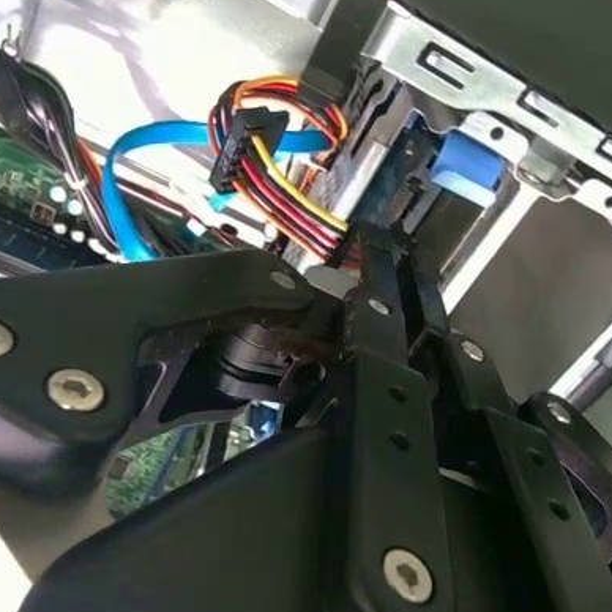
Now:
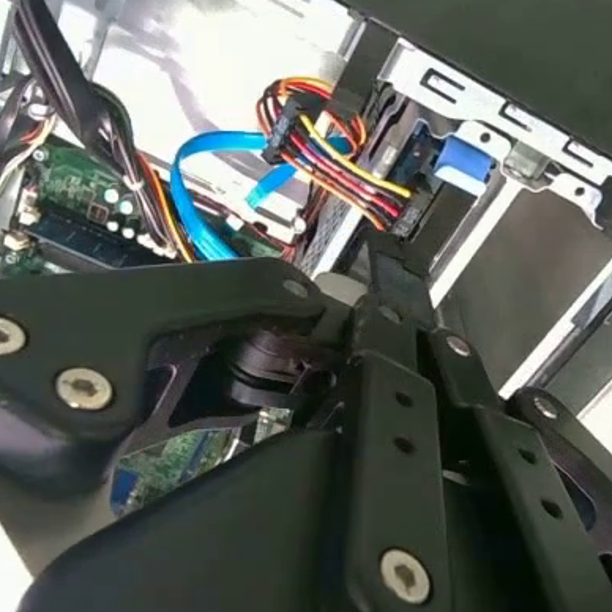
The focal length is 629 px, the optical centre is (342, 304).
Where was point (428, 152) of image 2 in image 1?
[423, 151]
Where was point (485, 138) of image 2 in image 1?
[496, 133]
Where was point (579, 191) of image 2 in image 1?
[610, 201]
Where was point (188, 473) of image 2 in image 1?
[152, 497]
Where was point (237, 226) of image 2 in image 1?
[199, 231]
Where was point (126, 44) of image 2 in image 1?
[74, 20]
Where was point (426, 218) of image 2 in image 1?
[420, 231]
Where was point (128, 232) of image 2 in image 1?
[78, 235]
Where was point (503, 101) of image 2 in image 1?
[523, 87]
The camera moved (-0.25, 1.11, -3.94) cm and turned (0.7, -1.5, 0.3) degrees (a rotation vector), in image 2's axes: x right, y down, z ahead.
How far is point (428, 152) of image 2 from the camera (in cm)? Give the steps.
In image 1: (423, 151)
Lens distortion: small
With the camera's turn undone = (423, 151) rotated by (-0.7, 1.5, -0.3) degrees = (439, 158)
Shift in x = 439 - 428 = 11 px
Pixels from centre = 439 - 342 = 97 px
Depth = (focal length · move right - pixels from centre · move ahead) / shift = (629 · (-0.25) - 97 · (-3.94)) / 11 = (-157.25 - (-382.18)) / 11 = 224.93 / 11 = 20.4 cm
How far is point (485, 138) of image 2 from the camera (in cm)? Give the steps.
In image 1: (496, 133)
Lens distortion: small
With the camera's turn undone = (496, 133) rotated by (-0.7, 1.5, -0.3) degrees = (512, 139)
Shift in x = 512 - 485 = 27 px
Pixels from centre = 512 - 342 = 170 px
Depth = (focal length · move right - pixels from centre · move ahead) / shift = (629 · (-0.25) - 170 · (-3.94)) / 27 = (-157.25 - (-669.8)) / 27 = 512.55 / 27 = 19.0 cm
